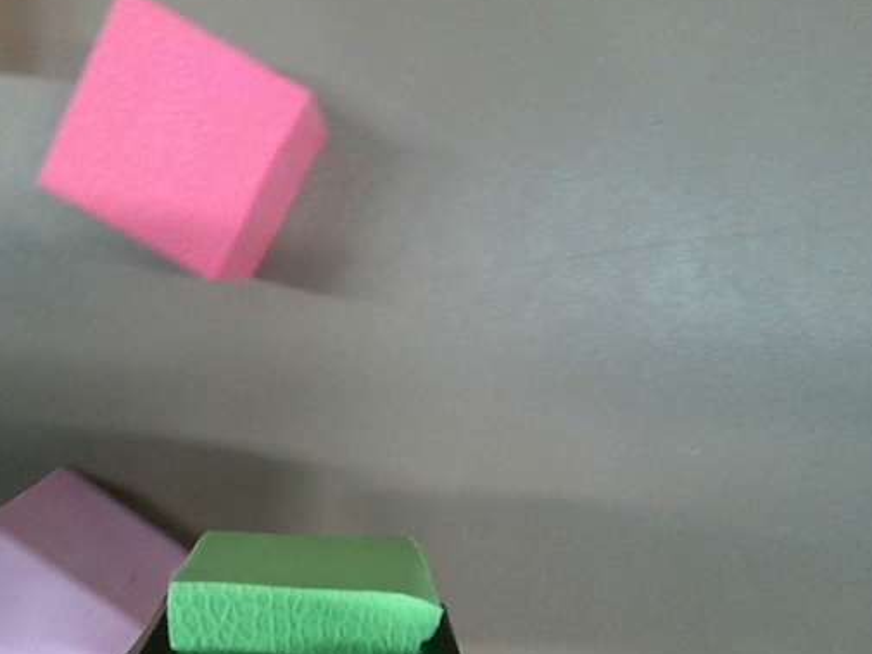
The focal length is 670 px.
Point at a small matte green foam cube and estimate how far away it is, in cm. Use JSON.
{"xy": [297, 630], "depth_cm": 13.7}
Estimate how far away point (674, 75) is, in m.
0.23
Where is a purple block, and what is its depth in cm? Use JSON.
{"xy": [47, 596], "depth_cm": 21.4}
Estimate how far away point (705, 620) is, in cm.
26.9
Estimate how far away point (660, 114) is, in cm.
23.7
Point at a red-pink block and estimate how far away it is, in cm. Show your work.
Location: (185, 145)
Endpoints: (131, 235), (233, 47)
Size in the image = √((233 - 131)² + (235 - 47)²) = 214 px
Real size ≈ 6.0 cm
Depth = focal length × real size / size in the image = 670 × 6.0 / 214 = 18.8 cm
